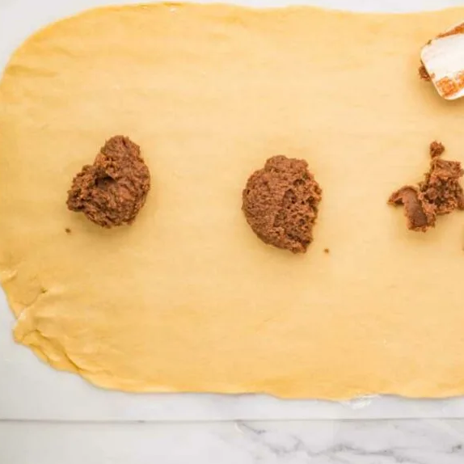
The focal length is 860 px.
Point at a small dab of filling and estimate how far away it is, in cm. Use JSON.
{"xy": [282, 203], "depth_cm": 65.3}
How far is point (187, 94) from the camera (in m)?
0.675
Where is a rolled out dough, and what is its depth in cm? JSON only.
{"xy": [356, 157], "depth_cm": 67.3}
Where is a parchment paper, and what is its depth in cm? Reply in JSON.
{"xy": [84, 401], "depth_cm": 68.3}
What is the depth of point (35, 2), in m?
0.681
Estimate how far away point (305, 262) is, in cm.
67.3
